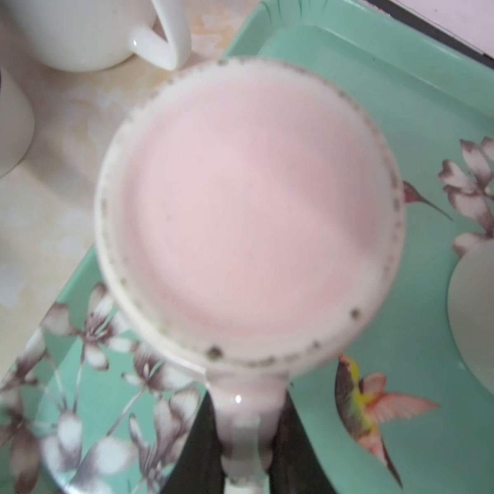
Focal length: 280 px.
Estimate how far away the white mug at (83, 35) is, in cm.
15.3
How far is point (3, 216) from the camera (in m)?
0.151
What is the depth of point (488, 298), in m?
0.126
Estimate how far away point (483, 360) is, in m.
0.131
